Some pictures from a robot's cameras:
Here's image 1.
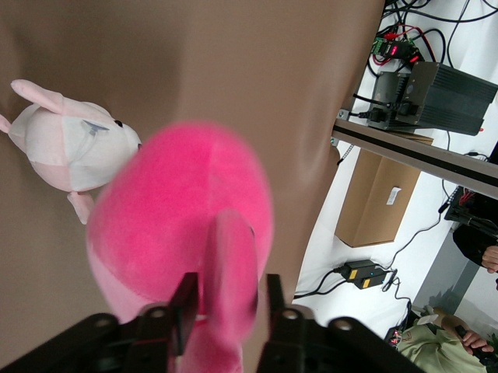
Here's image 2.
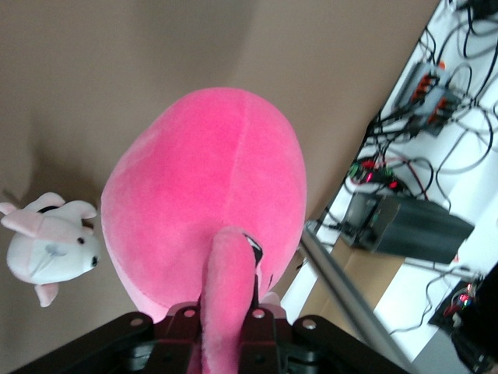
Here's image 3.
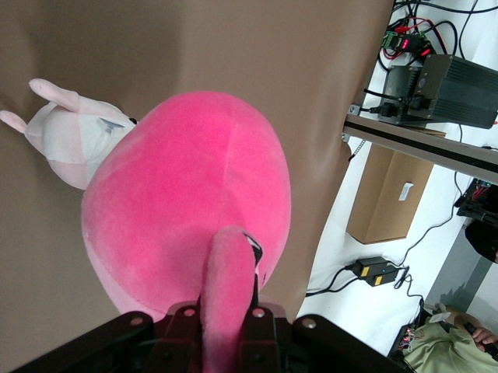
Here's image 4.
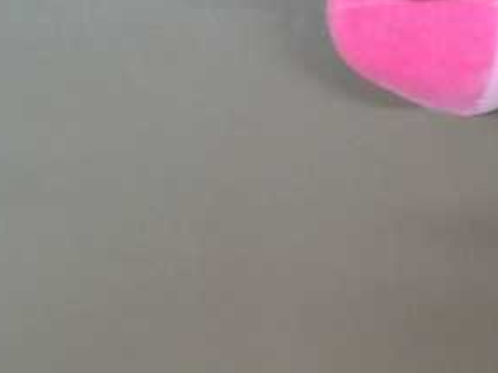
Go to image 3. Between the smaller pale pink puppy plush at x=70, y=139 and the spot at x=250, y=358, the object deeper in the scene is the smaller pale pink puppy plush at x=70, y=139.
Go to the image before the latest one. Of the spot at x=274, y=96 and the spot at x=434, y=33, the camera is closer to the spot at x=274, y=96.
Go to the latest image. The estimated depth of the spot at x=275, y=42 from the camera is 56.8 cm.
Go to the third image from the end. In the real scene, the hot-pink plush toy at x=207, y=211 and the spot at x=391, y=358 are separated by 40.7 cm, point to point.
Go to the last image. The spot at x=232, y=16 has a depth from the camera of 57.0 cm.
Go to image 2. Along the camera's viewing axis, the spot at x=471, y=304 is 101.1 cm out.
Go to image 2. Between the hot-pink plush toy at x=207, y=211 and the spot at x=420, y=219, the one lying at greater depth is the spot at x=420, y=219.
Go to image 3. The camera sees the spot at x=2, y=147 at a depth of 39.6 cm.
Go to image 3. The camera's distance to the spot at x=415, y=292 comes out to 112.2 cm.
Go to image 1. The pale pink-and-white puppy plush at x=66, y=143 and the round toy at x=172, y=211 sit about 17.8 cm from each other.
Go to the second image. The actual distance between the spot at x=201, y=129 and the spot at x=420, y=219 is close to 61.2 cm.
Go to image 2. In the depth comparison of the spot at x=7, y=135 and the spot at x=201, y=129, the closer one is the spot at x=201, y=129.
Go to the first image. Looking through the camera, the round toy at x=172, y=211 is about 18.7 cm away.
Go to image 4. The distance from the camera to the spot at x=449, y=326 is 59.7 cm.
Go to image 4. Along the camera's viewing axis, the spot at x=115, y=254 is 64.6 cm out.
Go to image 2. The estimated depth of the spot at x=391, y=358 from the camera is 41.7 cm.
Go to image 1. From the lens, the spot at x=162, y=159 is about 20.5 cm away.
